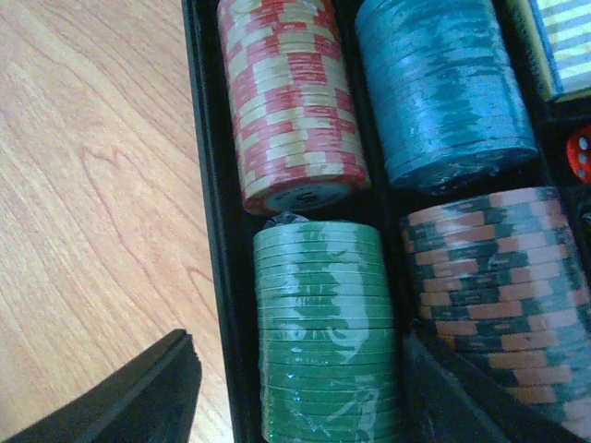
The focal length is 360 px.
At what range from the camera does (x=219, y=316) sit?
106 millimetres

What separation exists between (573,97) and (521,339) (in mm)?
69

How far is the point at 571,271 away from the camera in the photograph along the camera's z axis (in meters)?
0.078

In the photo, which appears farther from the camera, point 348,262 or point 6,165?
point 6,165

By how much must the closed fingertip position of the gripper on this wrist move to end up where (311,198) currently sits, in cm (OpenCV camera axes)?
(0.4, -4.1, 1.6)

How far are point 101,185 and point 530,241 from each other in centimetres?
16.9

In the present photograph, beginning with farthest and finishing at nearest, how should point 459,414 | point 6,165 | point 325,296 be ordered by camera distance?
1. point 6,165
2. point 325,296
3. point 459,414

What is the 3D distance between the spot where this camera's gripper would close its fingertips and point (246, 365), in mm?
19

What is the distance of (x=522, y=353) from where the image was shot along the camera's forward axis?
0.074m

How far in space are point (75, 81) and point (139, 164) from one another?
0.065 meters

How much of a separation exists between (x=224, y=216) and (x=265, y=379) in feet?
0.159

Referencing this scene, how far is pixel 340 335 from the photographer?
0.085 meters

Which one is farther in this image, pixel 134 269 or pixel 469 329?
pixel 134 269

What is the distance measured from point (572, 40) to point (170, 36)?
158mm

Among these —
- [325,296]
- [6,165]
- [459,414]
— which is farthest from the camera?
[6,165]

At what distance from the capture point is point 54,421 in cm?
5.3

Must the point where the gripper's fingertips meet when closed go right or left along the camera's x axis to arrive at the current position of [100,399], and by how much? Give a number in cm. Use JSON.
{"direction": "left", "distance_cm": 3.3}

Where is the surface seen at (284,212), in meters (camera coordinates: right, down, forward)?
(-0.003, -0.003, 0.112)

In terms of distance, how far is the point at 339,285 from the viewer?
88 mm

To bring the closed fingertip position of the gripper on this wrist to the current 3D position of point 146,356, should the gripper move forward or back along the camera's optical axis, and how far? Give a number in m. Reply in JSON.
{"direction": "back", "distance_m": 0.022}

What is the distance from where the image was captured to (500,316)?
0.076 m

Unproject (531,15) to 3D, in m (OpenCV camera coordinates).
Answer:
(0.065, -0.057, 0.099)

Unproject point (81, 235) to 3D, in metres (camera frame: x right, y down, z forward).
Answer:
(-0.099, 0.007, 0.166)

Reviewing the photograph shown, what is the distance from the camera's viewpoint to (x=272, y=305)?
92 mm

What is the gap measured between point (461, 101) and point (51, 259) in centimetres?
18.2

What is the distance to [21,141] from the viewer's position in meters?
0.186

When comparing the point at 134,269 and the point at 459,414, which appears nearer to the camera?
the point at 459,414
